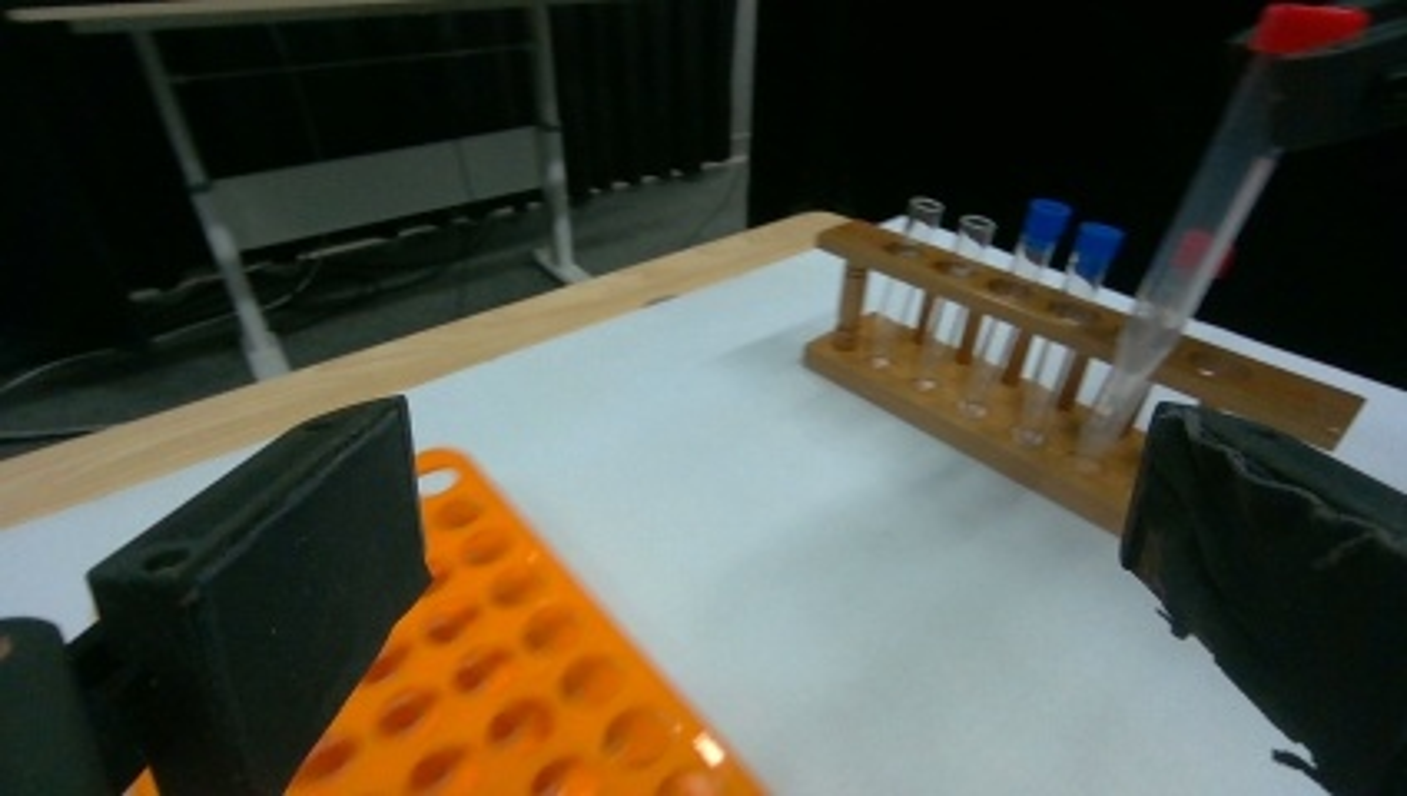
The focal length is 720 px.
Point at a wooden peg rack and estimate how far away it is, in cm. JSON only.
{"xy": [1212, 373], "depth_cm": 28.1}
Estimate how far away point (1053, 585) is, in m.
0.30
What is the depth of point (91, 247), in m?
1.28
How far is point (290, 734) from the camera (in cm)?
6.5
